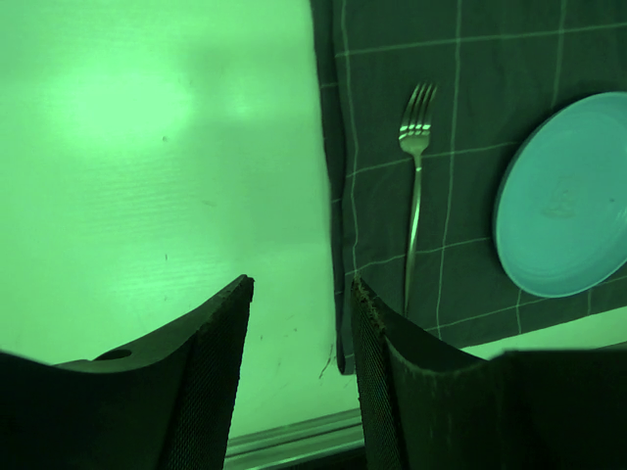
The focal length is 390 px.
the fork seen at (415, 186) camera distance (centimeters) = 33.2
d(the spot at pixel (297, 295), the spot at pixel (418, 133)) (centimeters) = 17.4
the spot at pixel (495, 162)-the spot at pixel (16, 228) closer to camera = spot at pixel (16, 228)
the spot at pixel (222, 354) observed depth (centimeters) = 10.1
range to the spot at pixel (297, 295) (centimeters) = 34.9
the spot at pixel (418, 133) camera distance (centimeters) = 31.8
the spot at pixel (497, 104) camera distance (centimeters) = 32.7
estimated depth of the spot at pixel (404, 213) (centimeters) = 34.2
